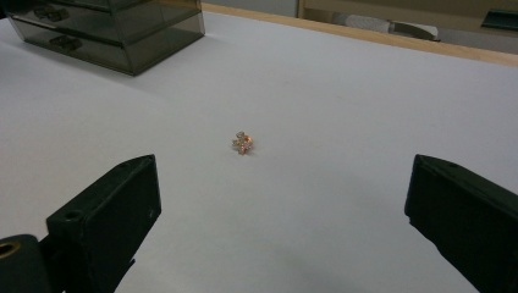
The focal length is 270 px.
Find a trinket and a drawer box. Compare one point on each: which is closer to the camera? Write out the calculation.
Trinket: pixel (243, 142), depth: about 20.7 cm
Drawer box: pixel (110, 31), depth: about 27.2 cm
Compare the depths: 20.7 < 27.2
Closer to the camera: trinket
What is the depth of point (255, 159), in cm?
20.4
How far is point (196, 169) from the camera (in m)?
0.20
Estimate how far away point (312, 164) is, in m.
0.20
